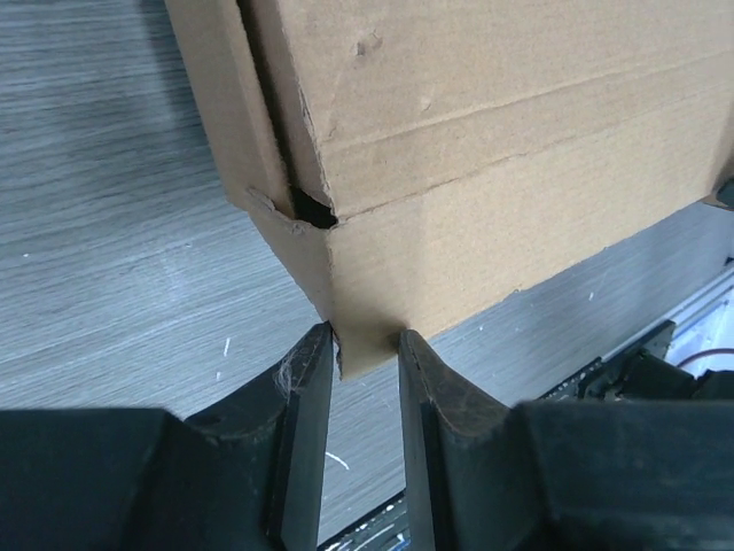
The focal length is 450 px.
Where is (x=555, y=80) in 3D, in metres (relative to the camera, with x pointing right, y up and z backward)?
(0.058, 0.060, -0.137)

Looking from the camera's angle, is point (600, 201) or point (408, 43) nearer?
point (408, 43)

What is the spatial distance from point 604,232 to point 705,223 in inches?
18.57

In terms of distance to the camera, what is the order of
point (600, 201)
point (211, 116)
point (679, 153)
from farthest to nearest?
point (679, 153) > point (600, 201) > point (211, 116)

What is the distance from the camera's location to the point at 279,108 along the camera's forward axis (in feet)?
0.349

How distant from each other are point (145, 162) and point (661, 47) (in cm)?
19.9

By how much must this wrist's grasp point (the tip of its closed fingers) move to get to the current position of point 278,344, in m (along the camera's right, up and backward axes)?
(-0.046, -0.019, -0.094)

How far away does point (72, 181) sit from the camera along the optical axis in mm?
163

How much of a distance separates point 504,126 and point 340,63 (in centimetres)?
5.5

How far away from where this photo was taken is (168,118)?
0.568 ft

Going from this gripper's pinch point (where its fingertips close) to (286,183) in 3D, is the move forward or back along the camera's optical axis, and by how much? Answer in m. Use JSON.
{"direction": "back", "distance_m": 0.031}

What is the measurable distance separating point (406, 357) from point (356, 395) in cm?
19.1

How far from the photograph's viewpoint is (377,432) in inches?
12.73

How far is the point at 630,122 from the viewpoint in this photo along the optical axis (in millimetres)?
164

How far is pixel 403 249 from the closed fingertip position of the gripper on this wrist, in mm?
37

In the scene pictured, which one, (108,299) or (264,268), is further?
(264,268)

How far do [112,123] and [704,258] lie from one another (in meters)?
0.688

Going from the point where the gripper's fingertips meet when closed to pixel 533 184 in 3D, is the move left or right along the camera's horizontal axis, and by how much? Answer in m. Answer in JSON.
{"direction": "right", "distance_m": 0.056}

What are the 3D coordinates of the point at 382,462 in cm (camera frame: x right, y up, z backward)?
(1.1, -14.0, -34.2)

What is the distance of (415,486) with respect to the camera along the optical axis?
86 millimetres

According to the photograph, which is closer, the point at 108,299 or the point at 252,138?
the point at 252,138

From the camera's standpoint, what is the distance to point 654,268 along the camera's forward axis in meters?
0.501

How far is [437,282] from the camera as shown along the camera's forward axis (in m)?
0.141

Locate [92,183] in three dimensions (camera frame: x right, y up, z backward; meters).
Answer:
(-0.103, 0.035, -0.167)

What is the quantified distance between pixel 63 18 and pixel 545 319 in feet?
1.258

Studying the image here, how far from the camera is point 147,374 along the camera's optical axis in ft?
0.680

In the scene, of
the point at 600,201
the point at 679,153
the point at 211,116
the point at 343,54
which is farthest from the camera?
the point at 679,153
